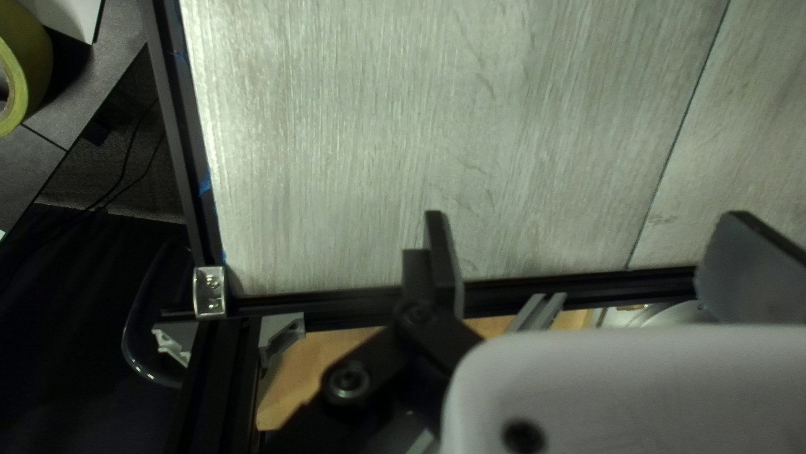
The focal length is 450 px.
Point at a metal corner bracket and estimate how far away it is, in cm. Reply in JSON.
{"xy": [210, 292], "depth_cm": 30.4}
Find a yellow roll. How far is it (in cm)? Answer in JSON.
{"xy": [30, 62], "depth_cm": 31.3}
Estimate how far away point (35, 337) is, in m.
0.784
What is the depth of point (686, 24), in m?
0.270
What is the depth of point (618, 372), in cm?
7.6
